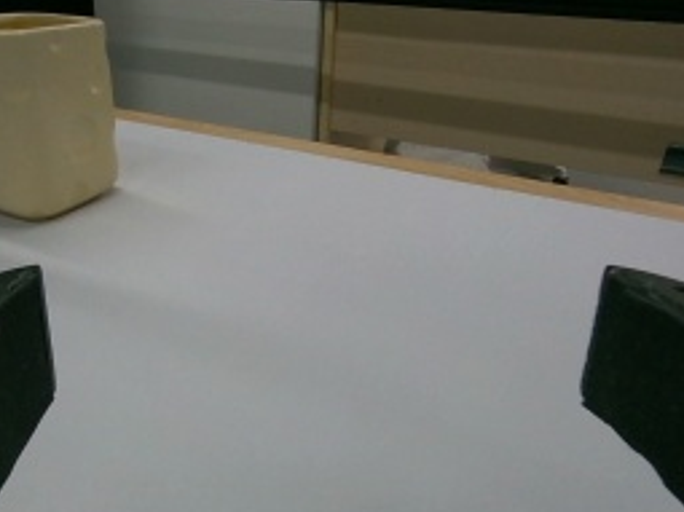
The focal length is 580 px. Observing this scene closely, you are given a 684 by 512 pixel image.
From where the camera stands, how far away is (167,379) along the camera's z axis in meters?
0.220

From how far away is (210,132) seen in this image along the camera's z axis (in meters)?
0.575

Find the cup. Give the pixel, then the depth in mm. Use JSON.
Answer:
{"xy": [25, 113], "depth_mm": 297}

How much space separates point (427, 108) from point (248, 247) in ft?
4.100

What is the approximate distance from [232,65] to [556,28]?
2.686 ft

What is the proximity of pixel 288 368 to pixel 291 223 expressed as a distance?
13.9 cm

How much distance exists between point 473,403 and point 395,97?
136.3 centimetres

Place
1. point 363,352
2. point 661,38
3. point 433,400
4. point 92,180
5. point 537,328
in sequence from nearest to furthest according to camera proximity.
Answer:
point 433,400 → point 363,352 → point 537,328 → point 92,180 → point 661,38

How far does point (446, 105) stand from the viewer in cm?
147.0

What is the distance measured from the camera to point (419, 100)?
1.487m

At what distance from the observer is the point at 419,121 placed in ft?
4.963

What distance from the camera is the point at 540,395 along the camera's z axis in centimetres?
23.5

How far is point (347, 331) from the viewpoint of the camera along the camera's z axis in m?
0.261

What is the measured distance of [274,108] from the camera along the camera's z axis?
1614 mm

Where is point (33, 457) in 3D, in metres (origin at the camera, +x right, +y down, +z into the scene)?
(-0.101, 0.066, 0.179)

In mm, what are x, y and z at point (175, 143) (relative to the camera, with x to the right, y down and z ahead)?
(-141, -95, 478)

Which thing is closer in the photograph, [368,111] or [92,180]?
[92,180]

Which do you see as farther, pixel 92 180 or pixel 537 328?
pixel 92 180
